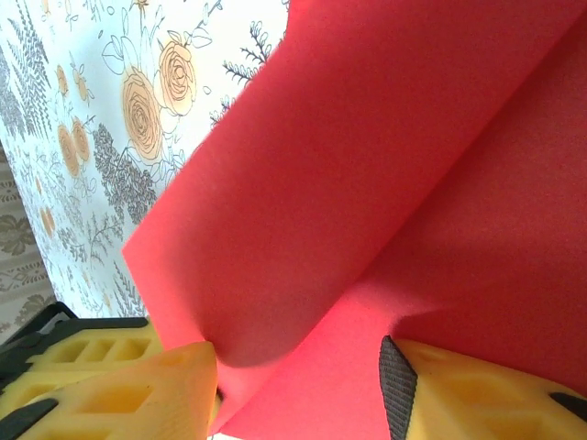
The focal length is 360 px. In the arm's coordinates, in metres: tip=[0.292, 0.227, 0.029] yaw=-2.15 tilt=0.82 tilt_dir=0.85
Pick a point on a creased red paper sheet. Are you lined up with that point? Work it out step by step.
Creased red paper sheet: at (376, 92)
Spot straight below the gripper: (300, 356)
Offset right in the picture ≈ 0.017 m
Offset up in the picture ≈ 0.065 m
Picture right, in the arm's axes = (cos(yaw), sin(yaw)) = (cos(-2.15), sin(-2.15)) = (-0.547, -0.837)
Picture up, in the arm's axes = (-sin(yaw), cos(yaw)) = (0.837, -0.547)
Move = offset right × picture right + offset up × picture up = 0.017 × (-0.547, -0.837) + 0.065 × (0.837, -0.547) = (0.045, -0.050) m
Target = tip + move = (0.292, 0.227) + (0.045, -0.050) = (0.337, 0.177) m
Length of the move = √(0.045² + (-0.050)²) = 0.067 m
Lined up (within 0.02 m)? 0.067 ≥ 0.02, so no
